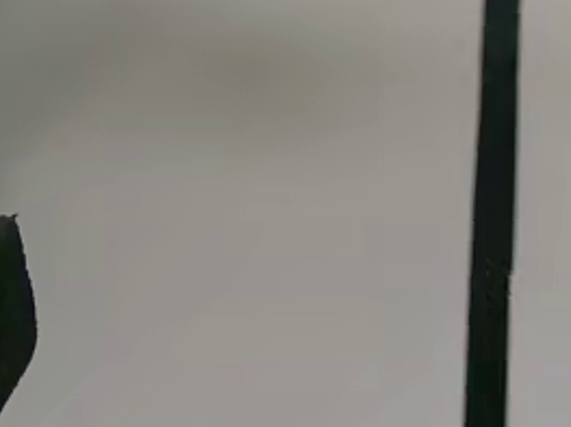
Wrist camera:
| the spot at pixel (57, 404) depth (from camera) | 37 centimetres |
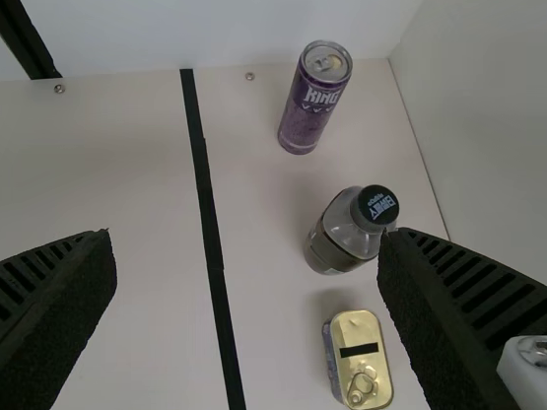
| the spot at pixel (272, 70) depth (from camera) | 57 centimetres |
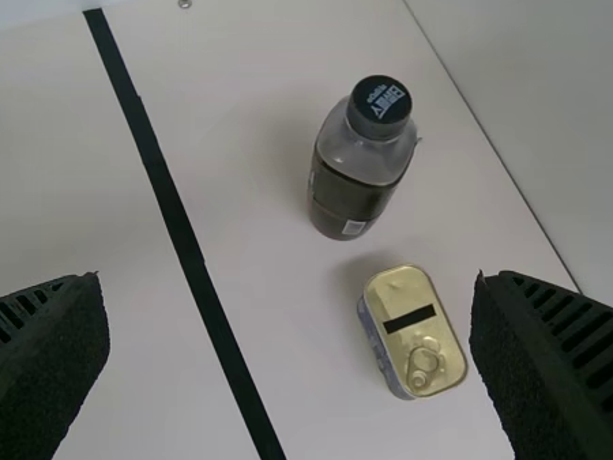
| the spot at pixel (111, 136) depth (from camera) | 49 centimetres |
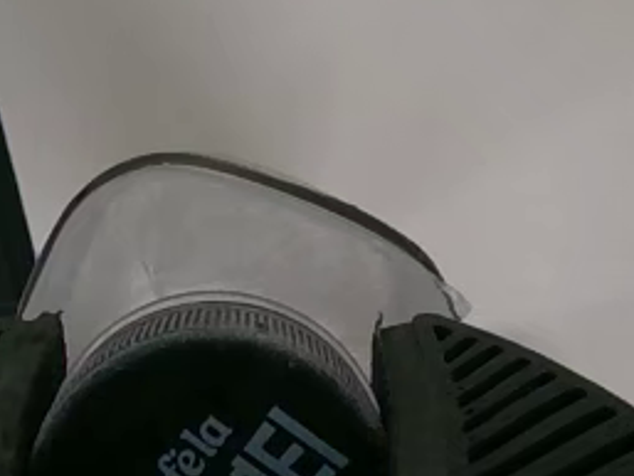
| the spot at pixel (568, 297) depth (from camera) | 33 centimetres |
